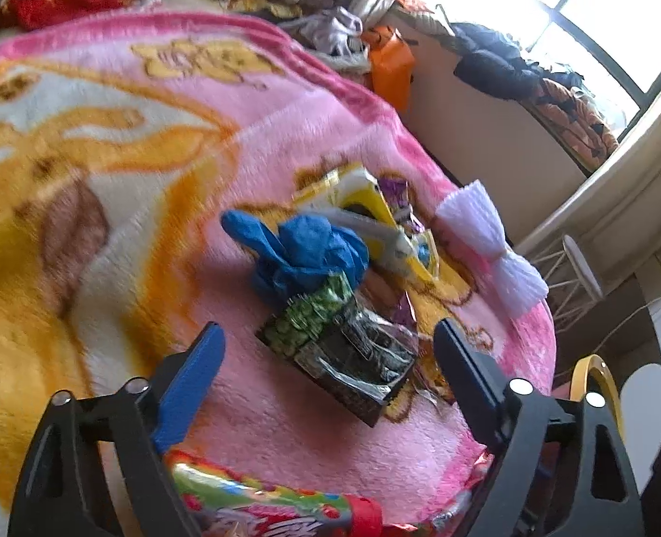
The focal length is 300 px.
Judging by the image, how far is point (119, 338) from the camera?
110 millimetres

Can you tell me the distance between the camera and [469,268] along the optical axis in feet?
0.962

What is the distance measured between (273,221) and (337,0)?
5.738 feet

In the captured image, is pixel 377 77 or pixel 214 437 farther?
pixel 377 77

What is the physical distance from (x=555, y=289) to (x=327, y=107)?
4.345ft

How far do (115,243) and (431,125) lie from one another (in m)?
1.634

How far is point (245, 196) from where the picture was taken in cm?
18.7

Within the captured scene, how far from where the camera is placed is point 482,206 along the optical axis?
0.280 m

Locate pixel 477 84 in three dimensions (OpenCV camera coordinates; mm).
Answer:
(726, -886, 1114)

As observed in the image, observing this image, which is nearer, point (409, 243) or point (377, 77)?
point (409, 243)

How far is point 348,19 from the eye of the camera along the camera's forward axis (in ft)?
3.308

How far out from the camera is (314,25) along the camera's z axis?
98.3 cm

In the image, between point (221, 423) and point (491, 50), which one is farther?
point (491, 50)

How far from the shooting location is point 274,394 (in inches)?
5.07

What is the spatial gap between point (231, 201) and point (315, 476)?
164 mm

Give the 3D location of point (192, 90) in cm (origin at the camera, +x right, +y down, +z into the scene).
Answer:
(-14.5, -18.5, 24.5)

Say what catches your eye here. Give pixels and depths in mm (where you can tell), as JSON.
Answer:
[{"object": "dark green-black snack bag", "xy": [339, 352], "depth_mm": 133}, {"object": "white wire stool", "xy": [575, 271]}, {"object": "red candy tube", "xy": [277, 520]}, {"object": "crumpled blue glove", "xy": [310, 246], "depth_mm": 158}, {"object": "pink blanket", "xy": [84, 146], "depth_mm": 152}]

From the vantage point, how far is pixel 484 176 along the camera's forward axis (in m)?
1.344
